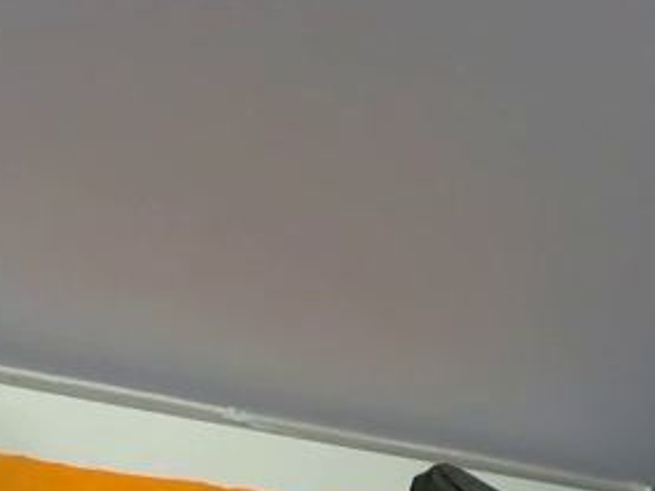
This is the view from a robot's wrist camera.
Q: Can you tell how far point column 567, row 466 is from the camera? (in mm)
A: 1032 mm
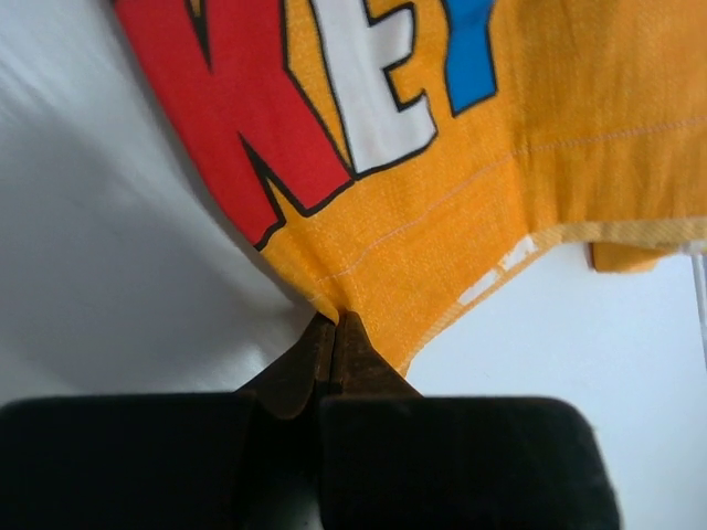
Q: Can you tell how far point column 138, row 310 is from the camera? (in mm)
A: 122 mm
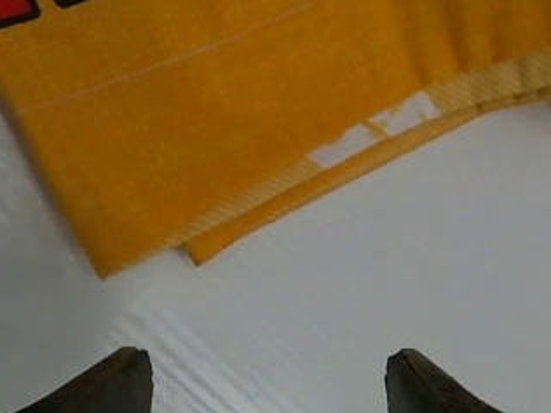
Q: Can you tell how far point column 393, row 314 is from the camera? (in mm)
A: 262 mm
